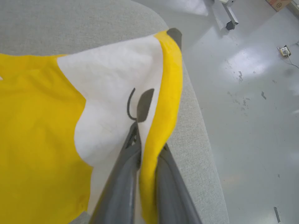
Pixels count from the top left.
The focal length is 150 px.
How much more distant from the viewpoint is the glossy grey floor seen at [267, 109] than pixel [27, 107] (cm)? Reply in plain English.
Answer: Roughly 90.0 centimeters.
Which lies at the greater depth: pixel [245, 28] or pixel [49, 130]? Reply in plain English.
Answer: Pixel [245, 28] is more distant.
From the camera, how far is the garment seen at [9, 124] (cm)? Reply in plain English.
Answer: Looks like 11.9 centimeters.
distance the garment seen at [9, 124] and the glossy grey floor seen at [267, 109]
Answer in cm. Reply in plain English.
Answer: approx 126.6 centimeters
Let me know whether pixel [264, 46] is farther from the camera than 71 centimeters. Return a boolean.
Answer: true
